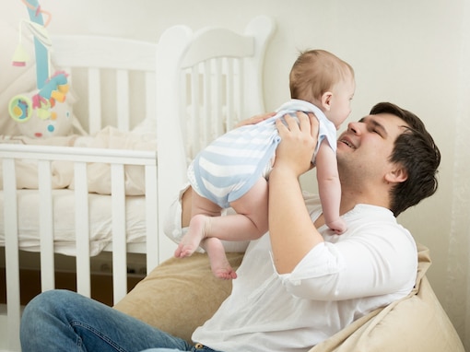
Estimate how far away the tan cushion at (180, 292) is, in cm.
187.3
